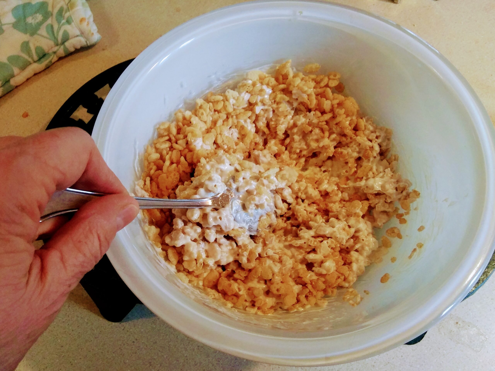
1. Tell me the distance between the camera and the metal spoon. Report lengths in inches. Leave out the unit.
10.3
